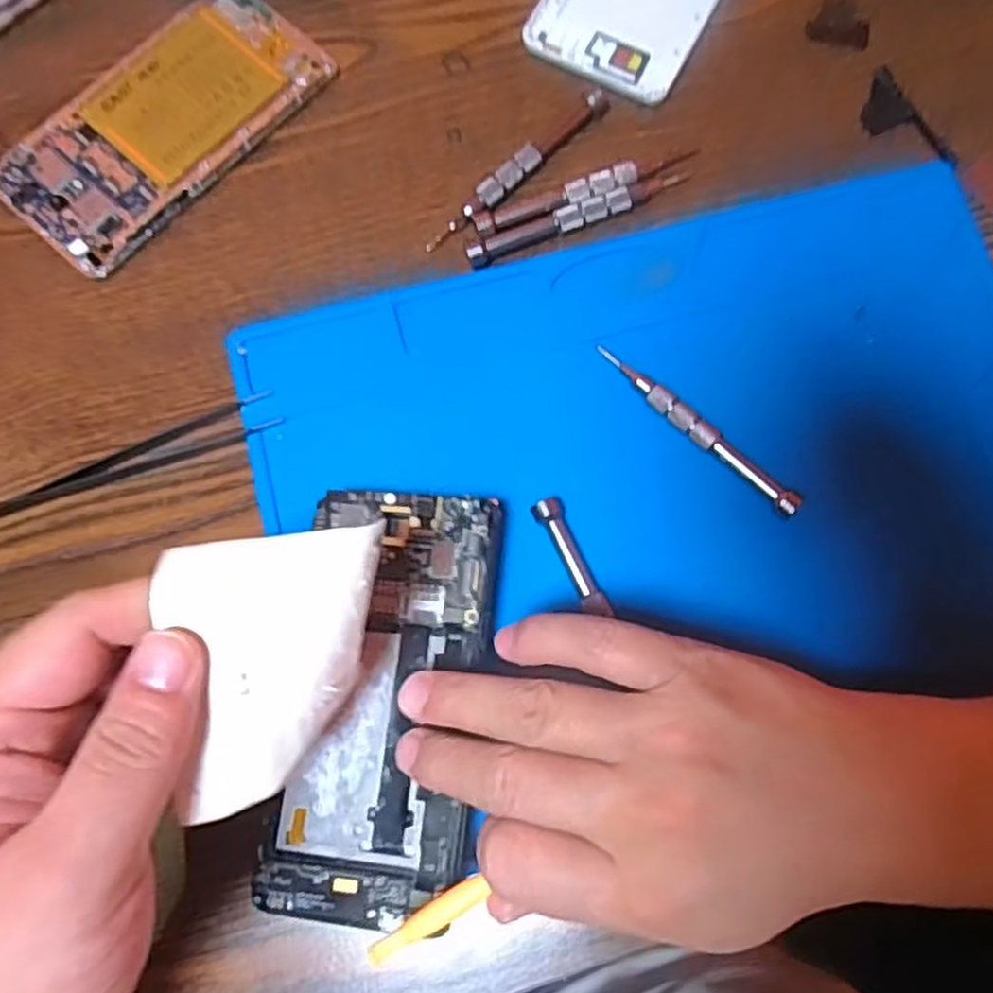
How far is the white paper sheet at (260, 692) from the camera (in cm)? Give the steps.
Edge pixels: (235, 539), (233, 816)
Physical size parallel to the image plane ≈ 7.9 cm
Size in the image = √((235 - 233)² + (816 - 539)²) = 277 px
Focal length ≈ 760 px
Depth = focal length · physical size / size in the image = 760 · 7.9 / 277 = 21.7 cm
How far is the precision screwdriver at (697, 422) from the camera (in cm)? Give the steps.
Edge pixels: (595, 347), (798, 511)
Physical size parallel to the image plane ≈ 10.5 cm
Size in the image = √((798 - 595)² + (511 - 347)²) = 261 px
Depth = focal length · physical size / size in the image = 760 · 10.5 / 261 = 30.6 cm
